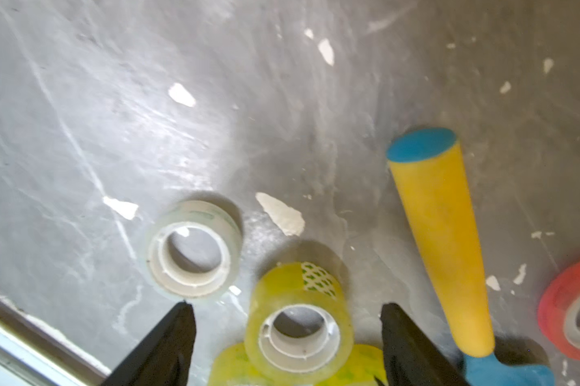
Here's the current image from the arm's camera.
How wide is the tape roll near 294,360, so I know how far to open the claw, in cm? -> 4.6 cm
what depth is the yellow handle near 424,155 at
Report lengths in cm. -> 9.6 cm
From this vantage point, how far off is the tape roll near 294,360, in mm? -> 133 mm
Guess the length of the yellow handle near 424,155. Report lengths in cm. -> 10.2 cm
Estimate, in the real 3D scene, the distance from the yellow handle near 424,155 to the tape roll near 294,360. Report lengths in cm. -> 10.8 cm
